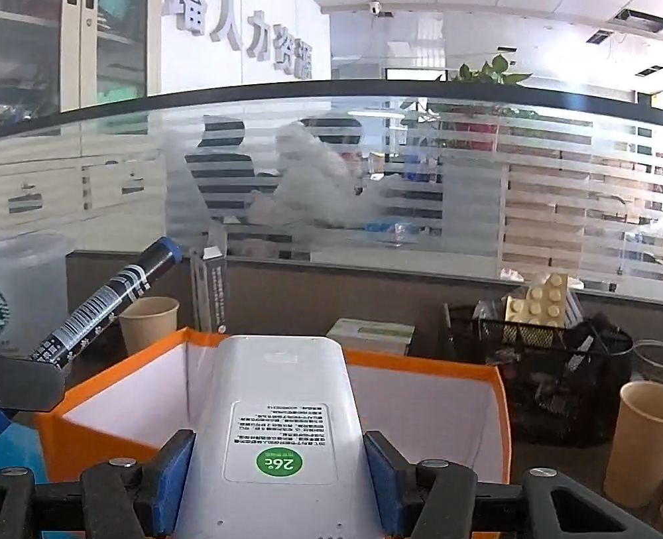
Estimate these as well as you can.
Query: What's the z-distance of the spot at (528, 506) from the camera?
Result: 7.3 centimetres.
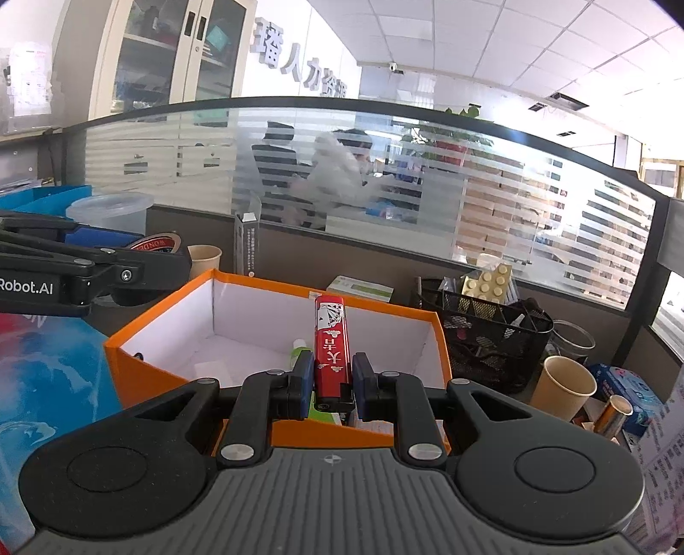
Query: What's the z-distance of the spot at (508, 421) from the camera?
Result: 6.1 centimetres.
